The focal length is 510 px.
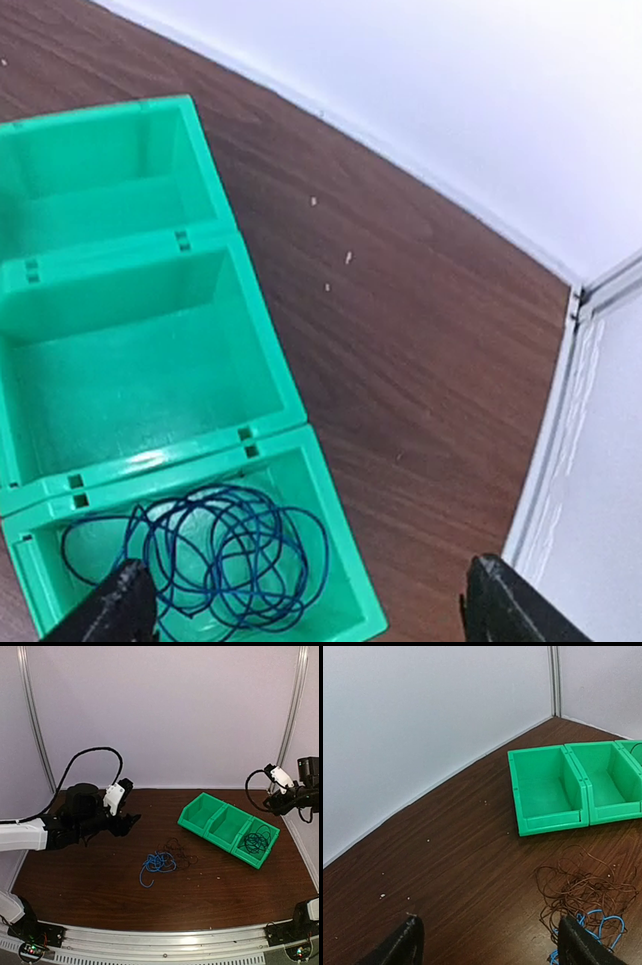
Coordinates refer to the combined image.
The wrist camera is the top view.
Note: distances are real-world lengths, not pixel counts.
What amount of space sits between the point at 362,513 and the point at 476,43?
0.38 m

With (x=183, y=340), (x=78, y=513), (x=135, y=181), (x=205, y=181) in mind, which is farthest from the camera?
(x=135, y=181)

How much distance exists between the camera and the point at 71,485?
0.710ft

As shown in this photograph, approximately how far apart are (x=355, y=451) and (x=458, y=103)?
12.60 inches

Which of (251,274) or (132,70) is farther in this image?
(132,70)

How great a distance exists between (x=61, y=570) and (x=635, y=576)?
373 mm

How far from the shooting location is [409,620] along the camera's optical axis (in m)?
0.31

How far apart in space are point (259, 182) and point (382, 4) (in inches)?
7.59

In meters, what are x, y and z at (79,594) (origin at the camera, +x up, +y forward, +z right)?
(-0.165, 0.254, -0.143)

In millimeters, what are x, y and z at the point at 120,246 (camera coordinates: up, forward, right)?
(42, 272, -113)

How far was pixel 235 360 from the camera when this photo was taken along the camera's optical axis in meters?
0.34

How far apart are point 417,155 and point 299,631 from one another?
440mm

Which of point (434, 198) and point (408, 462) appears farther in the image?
point (434, 198)

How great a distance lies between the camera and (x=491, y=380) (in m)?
0.42

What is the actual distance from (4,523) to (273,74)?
46.6 centimetres

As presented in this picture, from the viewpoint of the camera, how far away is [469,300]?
17.49 inches

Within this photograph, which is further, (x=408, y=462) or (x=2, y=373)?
(x=408, y=462)

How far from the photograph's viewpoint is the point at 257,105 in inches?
18.08

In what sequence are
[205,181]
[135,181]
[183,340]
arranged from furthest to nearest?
[135,181] > [183,340] > [205,181]

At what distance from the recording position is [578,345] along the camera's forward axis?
0.48m

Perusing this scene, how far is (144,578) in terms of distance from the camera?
8.4 centimetres

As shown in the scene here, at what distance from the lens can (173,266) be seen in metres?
0.29

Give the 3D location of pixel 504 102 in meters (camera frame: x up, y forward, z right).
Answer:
(0.194, 0.411, 0.166)
